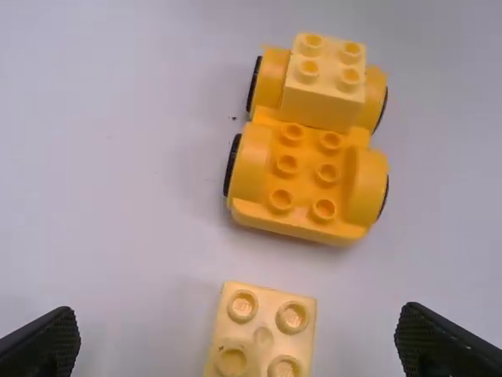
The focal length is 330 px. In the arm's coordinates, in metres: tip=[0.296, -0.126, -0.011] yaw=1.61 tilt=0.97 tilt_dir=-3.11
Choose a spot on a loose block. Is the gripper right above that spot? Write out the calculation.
Loose block: at (262, 337)
Spot straight below the gripper: (238, 329)
Offset right in the picture ≈ 0.008 m
Offset up in the picture ≈ -0.002 m
Picture right, in the arm's axes = (cos(yaw), sin(yaw)) = (cos(1.61), sin(1.61)) = (-0.039, 0.999)
Picture up, in the arm's axes = (-sin(yaw), cos(yaw)) = (-0.999, -0.039)
Move = offset right × picture right + offset up × picture up = 0.008 × (-0.039, 0.999) + (-0.002) × (-0.999, -0.039) = (0.002, 0.008) m
Goal = tip + move = (0.296, -0.126) + (0.002, 0.008) = (0.298, -0.118) m
Distance to move = √(0.002² + 0.008²) = 0.008 m
Lined up (within 0.02 m)? 0.008 < 0.02, so yes
